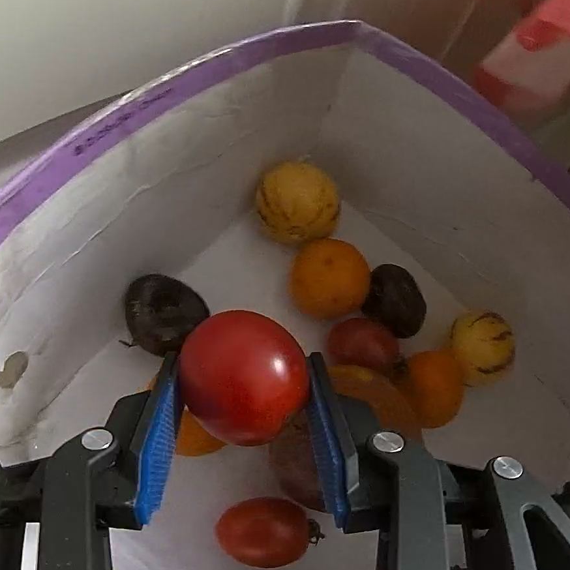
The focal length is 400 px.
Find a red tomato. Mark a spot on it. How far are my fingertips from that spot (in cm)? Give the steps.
Where the fingertips would meet: at (245, 370), depth ≈ 13.1 cm
Red tomato: at (244, 376), depth ≈ 9.6 cm
Ahead = object depth - fingertip depth = 9.6 - 13.1 = -3.5 cm
Right of the fingertips ≈ 0.0 cm
Down from the fingertips ≈ -0.8 cm
Straight-line distance = sqrt(ahead^2 + right^2 + down^2) = sqrt((-3.5)^2 + 0.0^2 + (-0.8)^2) = 3.6 cm
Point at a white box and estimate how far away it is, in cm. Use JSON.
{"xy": [452, 146], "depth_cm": 17.4}
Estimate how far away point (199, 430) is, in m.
0.15
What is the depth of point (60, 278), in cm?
13.5
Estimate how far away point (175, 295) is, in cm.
18.3
